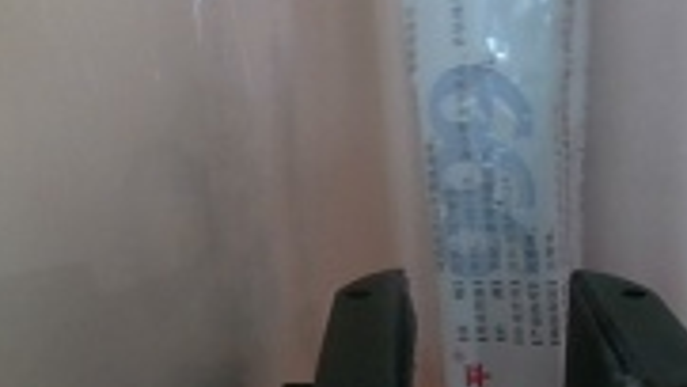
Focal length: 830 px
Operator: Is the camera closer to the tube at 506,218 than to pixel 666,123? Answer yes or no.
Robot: Yes
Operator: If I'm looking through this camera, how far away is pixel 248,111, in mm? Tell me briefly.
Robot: The camera sees pixel 248,111 at a depth of 151 mm.
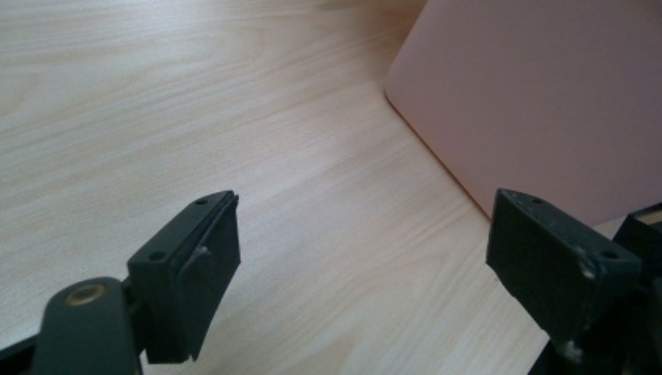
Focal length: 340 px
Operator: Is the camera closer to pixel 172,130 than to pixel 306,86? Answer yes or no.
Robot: Yes
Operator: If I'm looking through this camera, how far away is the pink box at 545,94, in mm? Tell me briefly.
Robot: The camera sees the pink box at 545,94 at a depth of 150 mm.
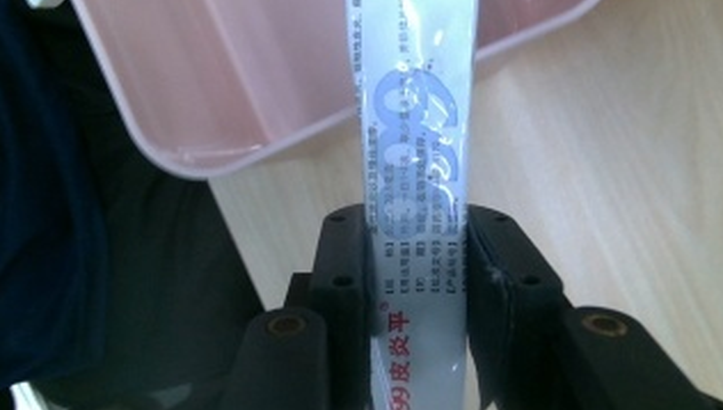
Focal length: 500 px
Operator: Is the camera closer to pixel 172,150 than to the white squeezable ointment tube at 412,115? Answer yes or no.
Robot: No
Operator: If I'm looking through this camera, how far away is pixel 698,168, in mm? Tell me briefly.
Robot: The camera sees pixel 698,168 at a depth of 256 mm.
